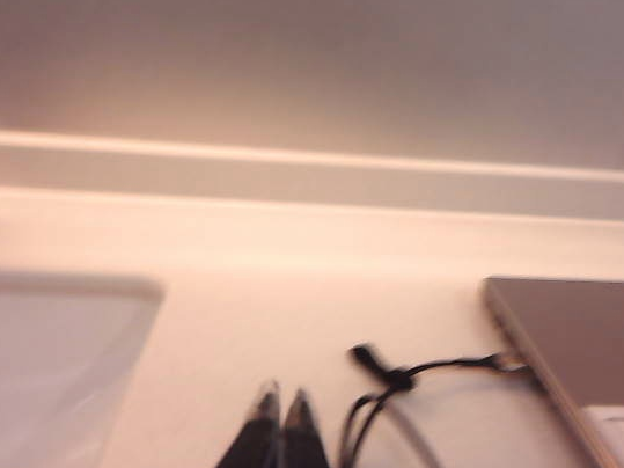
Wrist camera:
fingertips to the white basin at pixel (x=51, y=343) under 40 cm? True or false? -> True.
